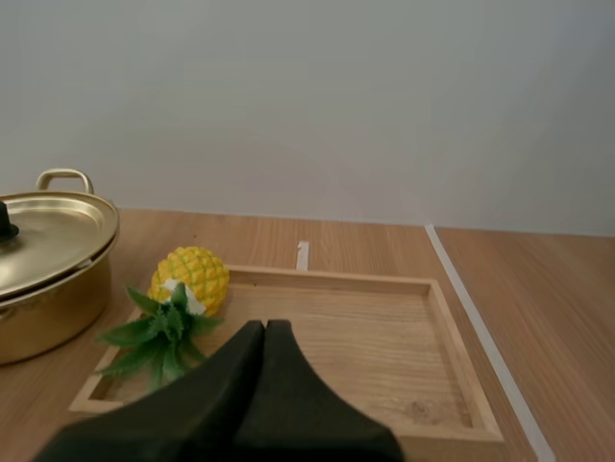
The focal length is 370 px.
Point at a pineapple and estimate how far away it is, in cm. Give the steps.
Location: (193, 277)
Edges: (157, 267), (227, 288)
Span in the image = √((227 - 157)² + (288 - 267)²) = 73 px
True span ≈ 5.6 cm
Depth = focal length × true span / span in the image = 370 × 5.6 / 73 = 28.4 cm
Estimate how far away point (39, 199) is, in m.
0.344
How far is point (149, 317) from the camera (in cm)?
25.2
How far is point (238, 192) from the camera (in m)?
0.482
